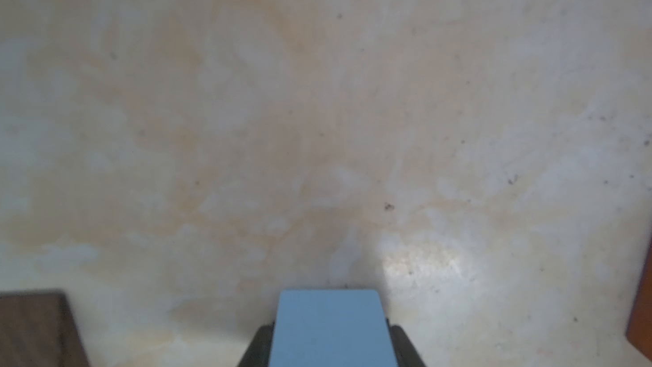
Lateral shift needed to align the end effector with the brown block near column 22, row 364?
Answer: left by 0.083 metres
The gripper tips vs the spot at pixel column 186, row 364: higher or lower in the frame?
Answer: higher
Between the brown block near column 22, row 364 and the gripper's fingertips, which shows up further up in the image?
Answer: the gripper's fingertips
